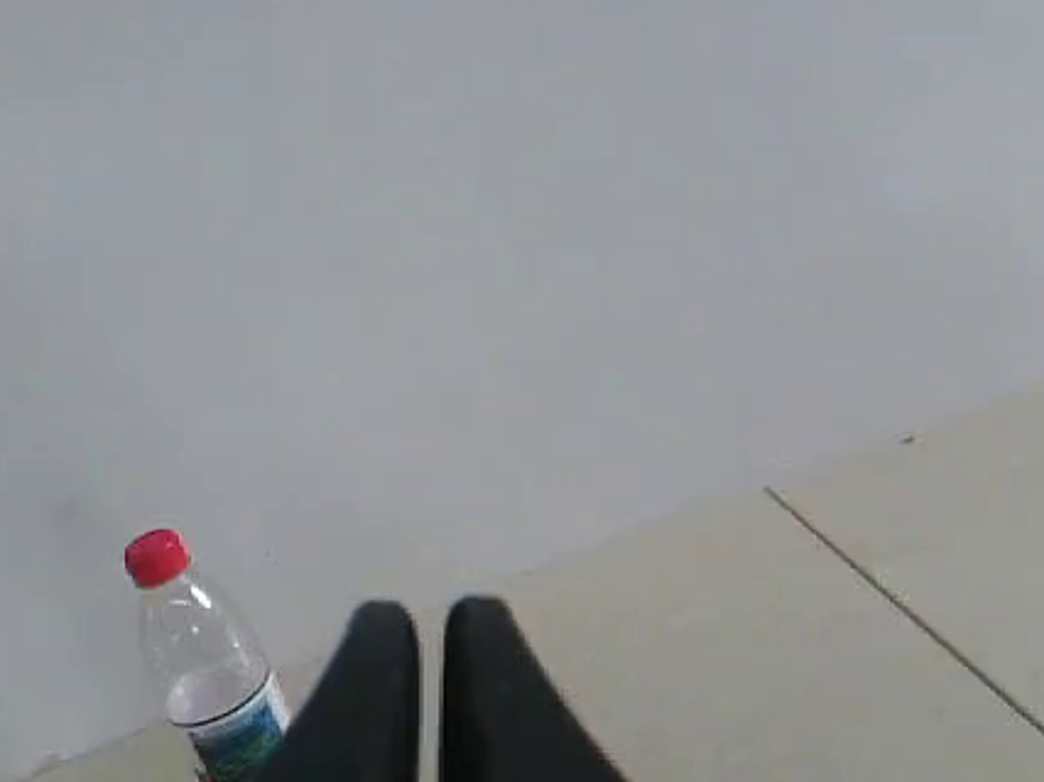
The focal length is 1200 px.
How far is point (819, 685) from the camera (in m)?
0.74
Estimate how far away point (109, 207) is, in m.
0.78
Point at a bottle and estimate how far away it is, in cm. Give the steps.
Location: (207, 663)
Endpoints: (161, 683), (256, 637)
Apparent size = √((256 - 161)² + (683 - 637)²) = 106 px
Real size ≈ 5.8 cm
Distance from the camera = focal length × real size / apparent size = 1200 × 5.8 / 106 = 65.7 cm
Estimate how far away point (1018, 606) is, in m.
0.75
